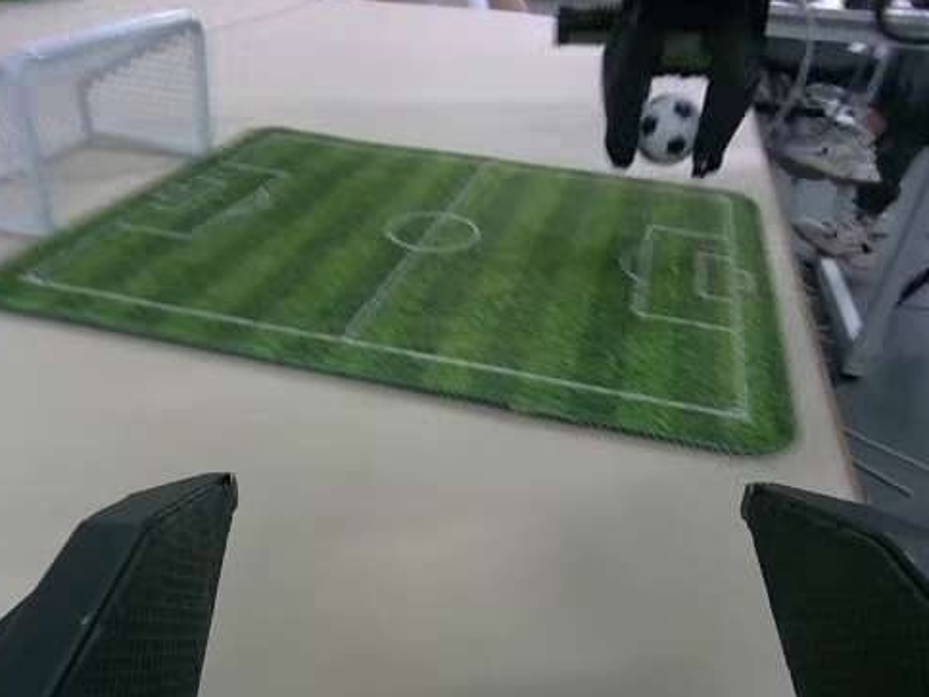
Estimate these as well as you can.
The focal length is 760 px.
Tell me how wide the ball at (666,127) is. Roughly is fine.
Maybe 0.02 m.
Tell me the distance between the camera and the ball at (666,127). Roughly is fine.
The depth is 0.29 m.
